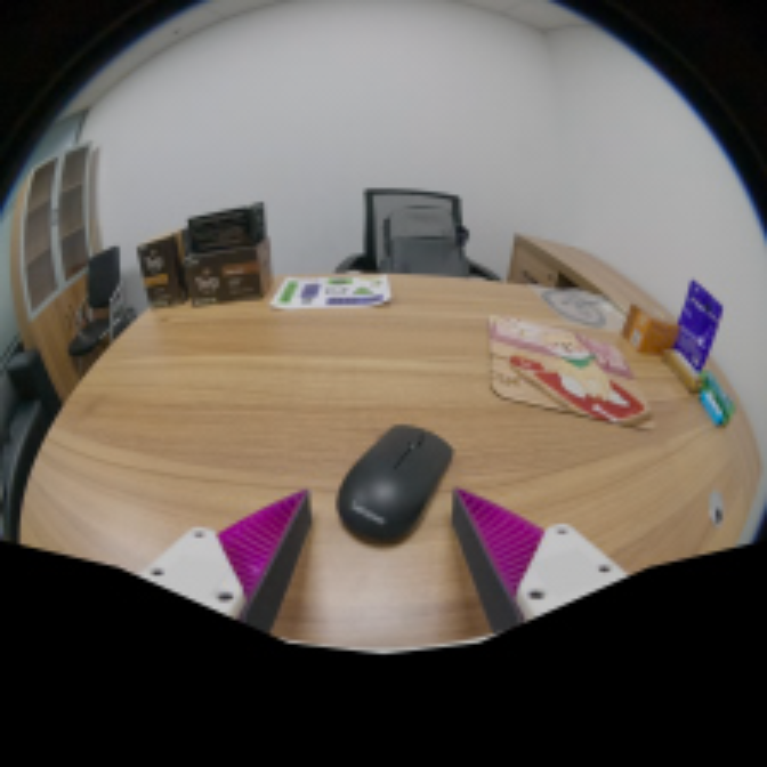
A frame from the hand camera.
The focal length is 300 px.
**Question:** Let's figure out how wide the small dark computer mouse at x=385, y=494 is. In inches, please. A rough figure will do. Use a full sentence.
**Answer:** The small dark computer mouse at x=385, y=494 is approximately 2 in in width.

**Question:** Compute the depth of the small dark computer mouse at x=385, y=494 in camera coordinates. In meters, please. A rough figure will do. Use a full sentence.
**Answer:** The camera is separated from the small dark computer mouse at x=385, y=494 by 0.18 m.

